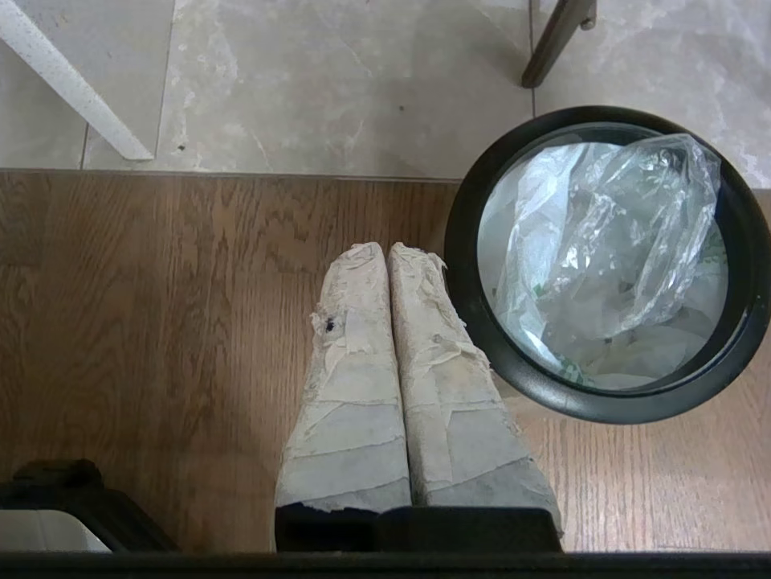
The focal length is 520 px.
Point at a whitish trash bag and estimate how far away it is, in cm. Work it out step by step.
Location: (604, 264)
Opposite edges: (594, 143), (611, 387)
Size in pixels = √((611 - 594)² + (387 - 143)²) = 245 px
Physical size ≈ 16.4 cm
Distance = focal length × physical size / size in pixels = 520 × 16.4 / 245 = 34.8 cm
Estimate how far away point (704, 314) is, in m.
0.354
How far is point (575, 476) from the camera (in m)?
0.615
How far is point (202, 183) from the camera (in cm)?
69.3
